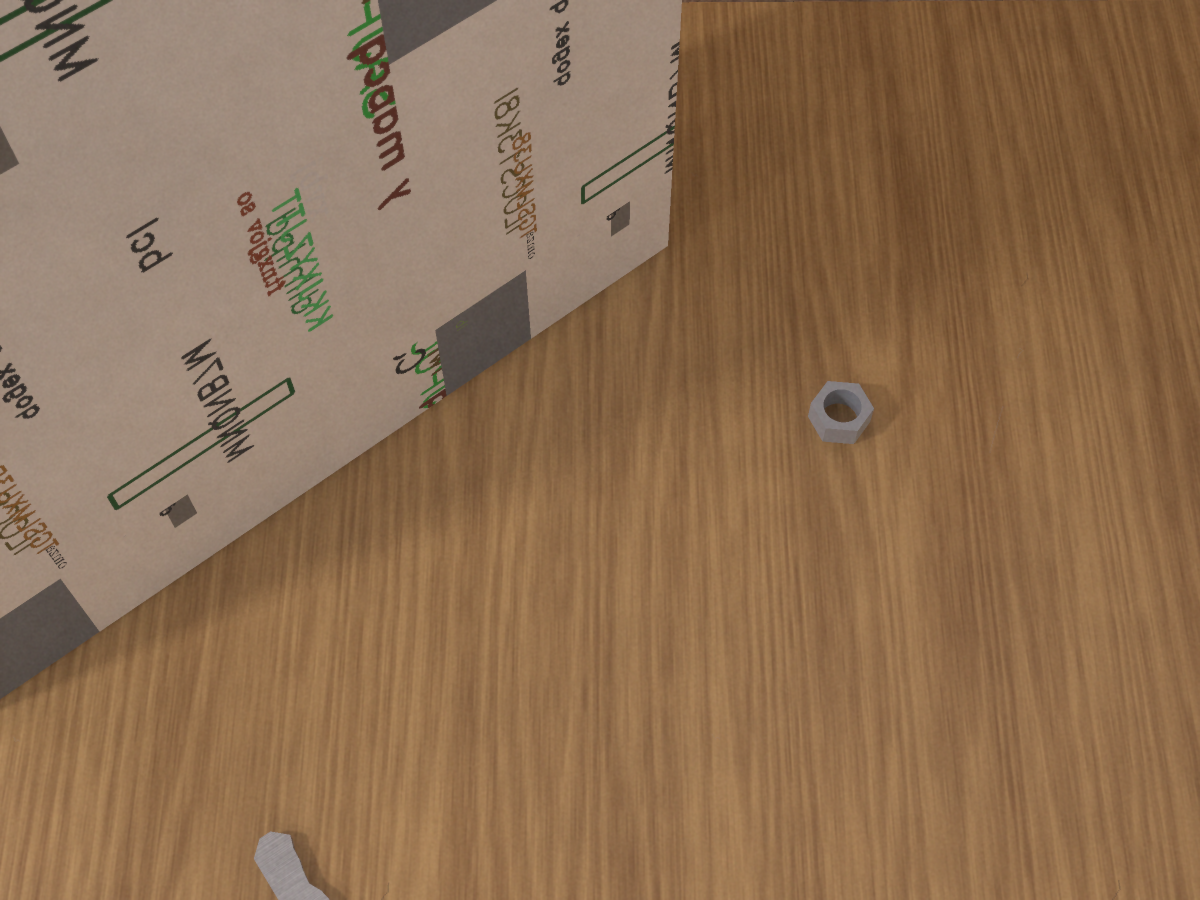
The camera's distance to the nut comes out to 38.8 cm.
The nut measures 1.4 cm across.
